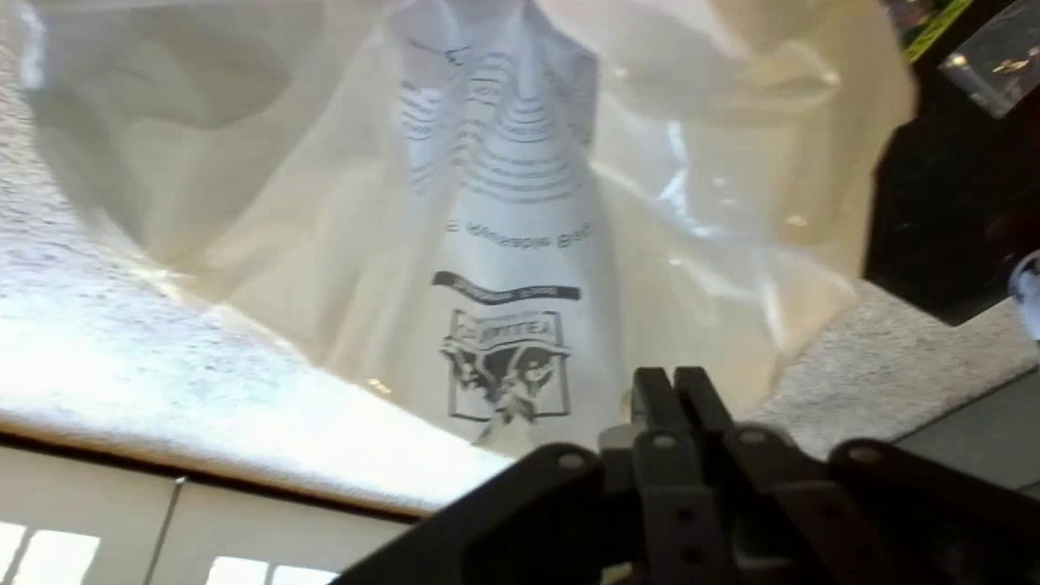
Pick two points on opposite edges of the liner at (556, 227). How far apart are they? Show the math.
True size ~ 21.3 cm
Opposite edges: (91, 227), (868, 227)
Size in pixels = 868 - 91 = 777 px
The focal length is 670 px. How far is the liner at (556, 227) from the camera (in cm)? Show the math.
Distance = focal length * true size / size in pixels = 670 * 21.3 / 777 = 18.4 cm
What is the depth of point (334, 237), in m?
0.255
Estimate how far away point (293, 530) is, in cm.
214.6
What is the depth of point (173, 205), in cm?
19.2
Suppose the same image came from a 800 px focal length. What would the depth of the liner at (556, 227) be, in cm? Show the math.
Distance = focal length * true size / size in pixels = 800 * 21.3 / 777 = 21.9 cm
